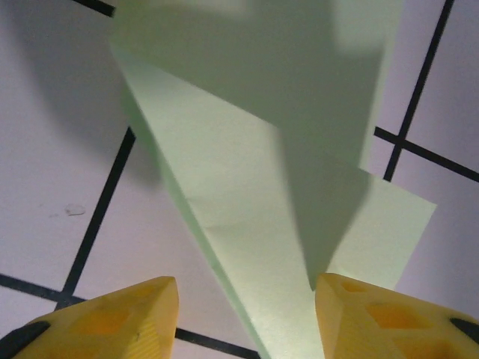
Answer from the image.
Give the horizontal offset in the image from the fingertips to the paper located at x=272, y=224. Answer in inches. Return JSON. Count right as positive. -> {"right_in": 0.4}
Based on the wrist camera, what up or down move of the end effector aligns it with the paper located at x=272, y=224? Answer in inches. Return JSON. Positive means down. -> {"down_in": -0.3}
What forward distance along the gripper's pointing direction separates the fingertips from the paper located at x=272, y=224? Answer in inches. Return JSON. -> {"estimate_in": 1.0}
